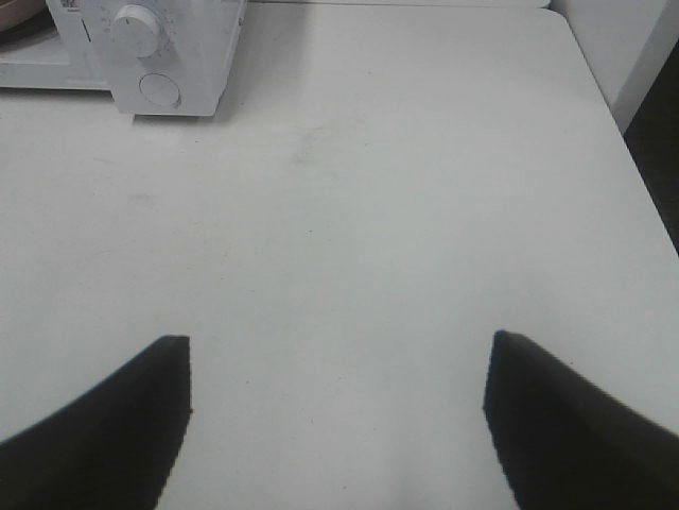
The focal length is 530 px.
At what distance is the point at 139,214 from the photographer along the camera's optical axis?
458 mm

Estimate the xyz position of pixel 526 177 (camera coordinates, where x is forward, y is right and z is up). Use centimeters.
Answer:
(49.3, 17.4, 5.2)

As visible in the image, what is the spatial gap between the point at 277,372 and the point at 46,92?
0.40 m

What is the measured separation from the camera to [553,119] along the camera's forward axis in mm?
547

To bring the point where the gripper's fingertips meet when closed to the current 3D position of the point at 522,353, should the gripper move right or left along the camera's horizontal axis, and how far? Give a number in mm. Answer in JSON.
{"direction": "right", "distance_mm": 36}

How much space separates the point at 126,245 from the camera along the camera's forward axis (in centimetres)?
43.7

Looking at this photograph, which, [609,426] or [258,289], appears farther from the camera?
[258,289]

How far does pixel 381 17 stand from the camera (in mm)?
661

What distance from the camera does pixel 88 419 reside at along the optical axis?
0.08m

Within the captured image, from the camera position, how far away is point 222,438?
0.34m

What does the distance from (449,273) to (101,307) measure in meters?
0.27

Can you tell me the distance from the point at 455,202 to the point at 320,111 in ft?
0.57

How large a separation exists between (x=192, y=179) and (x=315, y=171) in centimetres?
11.3

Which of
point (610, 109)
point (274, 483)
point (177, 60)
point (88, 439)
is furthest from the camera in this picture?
point (610, 109)

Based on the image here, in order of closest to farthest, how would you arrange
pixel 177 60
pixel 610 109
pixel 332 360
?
pixel 332 360, pixel 177 60, pixel 610 109

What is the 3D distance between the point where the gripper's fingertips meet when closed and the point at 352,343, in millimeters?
268

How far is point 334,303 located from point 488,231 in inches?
5.89

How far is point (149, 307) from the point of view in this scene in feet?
1.32

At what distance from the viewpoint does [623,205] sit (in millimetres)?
474

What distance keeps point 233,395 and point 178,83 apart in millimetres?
285

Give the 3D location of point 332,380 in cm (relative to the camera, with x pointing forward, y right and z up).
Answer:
(36.6, -0.5, -10.1)

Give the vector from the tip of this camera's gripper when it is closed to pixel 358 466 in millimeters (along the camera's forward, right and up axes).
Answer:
(212, 12, -114)

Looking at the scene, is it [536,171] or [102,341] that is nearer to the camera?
[102,341]

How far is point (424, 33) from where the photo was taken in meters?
0.64

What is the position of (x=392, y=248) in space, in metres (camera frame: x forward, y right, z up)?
(0.438, 0.044, -0.011)

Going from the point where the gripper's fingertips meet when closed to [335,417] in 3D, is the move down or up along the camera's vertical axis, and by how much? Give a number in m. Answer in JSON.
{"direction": "down", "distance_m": 0.089}
